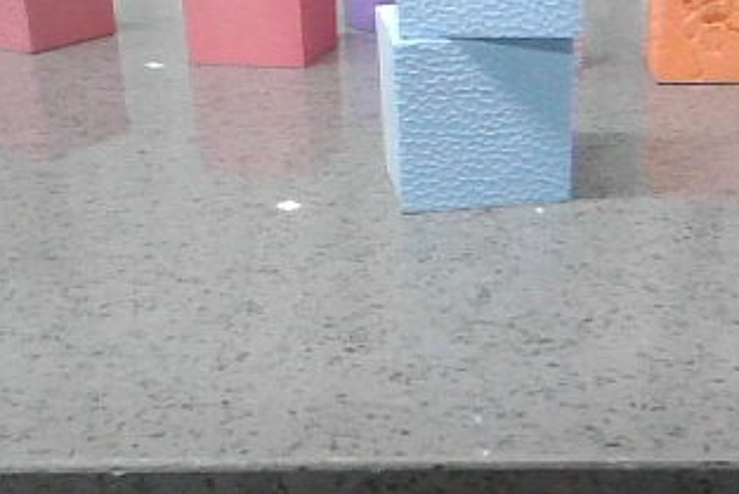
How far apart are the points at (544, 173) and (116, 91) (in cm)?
35.6
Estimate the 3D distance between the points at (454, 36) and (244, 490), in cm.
17.6
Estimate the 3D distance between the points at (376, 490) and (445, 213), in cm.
15.5
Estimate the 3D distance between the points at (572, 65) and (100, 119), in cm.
36.9
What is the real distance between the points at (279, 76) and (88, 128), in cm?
13.7
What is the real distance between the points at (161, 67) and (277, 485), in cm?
69.6
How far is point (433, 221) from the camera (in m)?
0.394
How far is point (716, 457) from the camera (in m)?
0.255
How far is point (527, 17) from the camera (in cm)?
36.7
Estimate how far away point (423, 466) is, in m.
0.256
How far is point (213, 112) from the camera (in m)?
0.594
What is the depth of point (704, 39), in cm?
53.5
